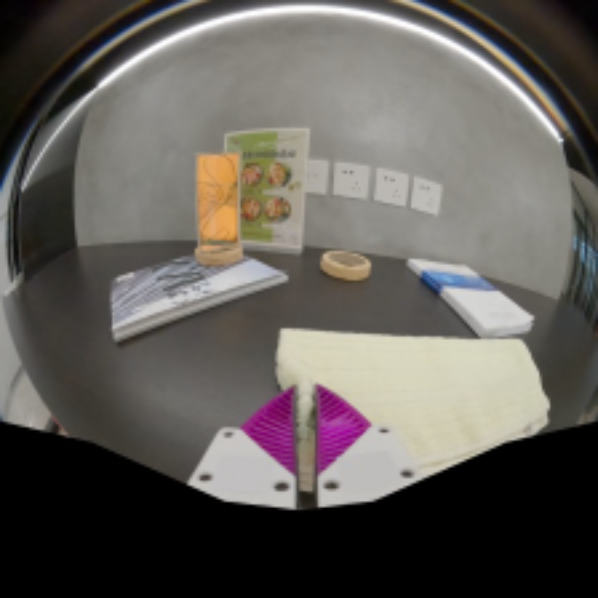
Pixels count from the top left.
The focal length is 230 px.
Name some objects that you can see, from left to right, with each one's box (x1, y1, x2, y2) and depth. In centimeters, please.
- book: [112, 256, 288, 342], 32.6 cm
- orange sign: [198, 155, 240, 251], 38.5 cm
- green menu poster: [224, 128, 310, 254], 47.3 cm
- cream towel: [278, 328, 550, 491], 17.3 cm
- white wall socket: [304, 160, 328, 195], 52.5 cm
- tape roll: [320, 251, 371, 280], 43.3 cm
- white wall socket: [334, 163, 371, 200], 51.4 cm
- white wall socket: [374, 168, 408, 206], 50.8 cm
- white wall socket: [411, 176, 443, 216], 50.2 cm

